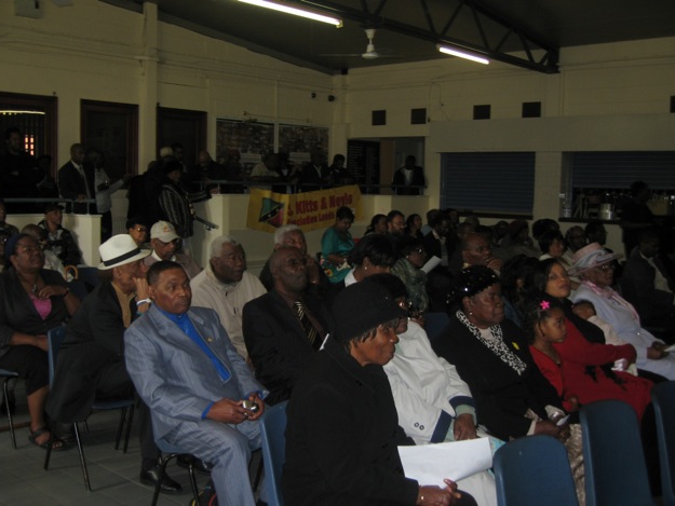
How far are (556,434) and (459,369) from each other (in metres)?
0.53

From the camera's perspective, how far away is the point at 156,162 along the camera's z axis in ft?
33.8

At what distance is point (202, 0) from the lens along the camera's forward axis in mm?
11256

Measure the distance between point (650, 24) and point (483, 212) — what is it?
436cm

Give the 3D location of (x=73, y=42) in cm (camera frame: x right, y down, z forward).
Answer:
(-374, -299, 1097)

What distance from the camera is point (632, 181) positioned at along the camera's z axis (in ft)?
41.3

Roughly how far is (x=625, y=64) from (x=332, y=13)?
5925mm

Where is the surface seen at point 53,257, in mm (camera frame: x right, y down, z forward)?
(-2649, 40, 7209)

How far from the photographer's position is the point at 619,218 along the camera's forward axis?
12.2 metres

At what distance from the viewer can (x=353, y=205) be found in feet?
41.6

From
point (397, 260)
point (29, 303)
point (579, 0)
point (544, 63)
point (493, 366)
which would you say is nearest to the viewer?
point (493, 366)

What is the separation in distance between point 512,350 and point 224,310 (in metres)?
1.86

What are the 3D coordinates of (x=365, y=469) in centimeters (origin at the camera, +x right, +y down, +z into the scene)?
(9, 68, 241)

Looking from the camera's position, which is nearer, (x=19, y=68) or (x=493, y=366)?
(x=493, y=366)

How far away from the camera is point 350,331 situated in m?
2.59

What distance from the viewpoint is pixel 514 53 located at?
13010mm

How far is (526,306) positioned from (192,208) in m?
6.92

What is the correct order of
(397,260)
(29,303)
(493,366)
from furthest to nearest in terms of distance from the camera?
(397,260) > (29,303) > (493,366)

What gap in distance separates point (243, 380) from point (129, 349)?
0.60 metres

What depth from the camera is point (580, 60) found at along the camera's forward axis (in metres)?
12.5

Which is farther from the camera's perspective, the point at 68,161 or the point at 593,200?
the point at 593,200

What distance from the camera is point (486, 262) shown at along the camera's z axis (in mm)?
5720

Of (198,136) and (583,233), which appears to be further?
(198,136)
